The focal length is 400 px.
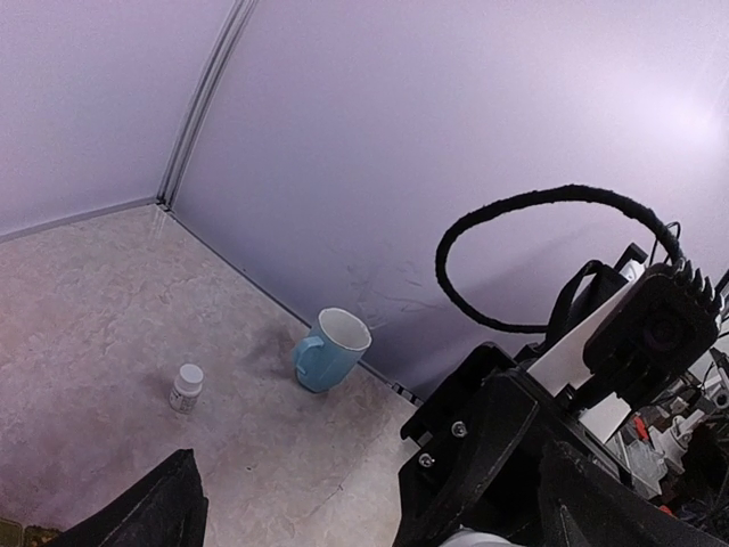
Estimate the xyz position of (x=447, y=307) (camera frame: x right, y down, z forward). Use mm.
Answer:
(143, 58, 696)

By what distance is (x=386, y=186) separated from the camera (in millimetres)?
670

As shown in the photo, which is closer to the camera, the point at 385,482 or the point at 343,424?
the point at 385,482

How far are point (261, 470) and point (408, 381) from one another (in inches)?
15.66

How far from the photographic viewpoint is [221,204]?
79.6 centimetres

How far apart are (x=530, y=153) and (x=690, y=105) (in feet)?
0.977

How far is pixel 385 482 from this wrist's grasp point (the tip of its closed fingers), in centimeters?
47.2

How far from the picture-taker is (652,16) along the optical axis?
428 millimetres

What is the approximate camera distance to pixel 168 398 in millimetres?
438

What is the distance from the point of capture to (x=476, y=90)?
1.877 feet

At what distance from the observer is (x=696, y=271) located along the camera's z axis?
10.3 cm

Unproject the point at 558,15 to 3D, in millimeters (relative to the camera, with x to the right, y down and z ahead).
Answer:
(300, -402, 486)

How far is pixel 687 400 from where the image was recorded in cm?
57.2

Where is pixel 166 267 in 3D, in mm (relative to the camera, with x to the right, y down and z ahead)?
(-338, -12, 628)

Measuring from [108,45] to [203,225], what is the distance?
44.3 centimetres

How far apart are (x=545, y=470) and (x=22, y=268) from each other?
649 millimetres

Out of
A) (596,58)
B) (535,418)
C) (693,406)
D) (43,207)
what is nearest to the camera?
(535,418)

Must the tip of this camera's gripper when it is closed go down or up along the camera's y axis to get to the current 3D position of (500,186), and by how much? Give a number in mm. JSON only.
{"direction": "up", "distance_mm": 190}

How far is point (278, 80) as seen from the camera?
676 mm

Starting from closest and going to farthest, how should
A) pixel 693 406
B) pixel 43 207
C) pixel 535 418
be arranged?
pixel 535 418 → pixel 43 207 → pixel 693 406

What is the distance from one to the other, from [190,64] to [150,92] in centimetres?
9.8

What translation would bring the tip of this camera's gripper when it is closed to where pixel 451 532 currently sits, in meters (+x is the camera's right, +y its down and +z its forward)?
(0.022, 0.018, -0.004)

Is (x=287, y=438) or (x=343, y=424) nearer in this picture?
(x=287, y=438)

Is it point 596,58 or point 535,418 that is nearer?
point 535,418

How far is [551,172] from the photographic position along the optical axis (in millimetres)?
570

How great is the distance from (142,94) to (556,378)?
2.442ft

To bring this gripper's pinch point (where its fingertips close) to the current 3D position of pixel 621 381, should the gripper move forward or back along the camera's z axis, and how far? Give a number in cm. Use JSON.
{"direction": "forward", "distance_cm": 2.6}
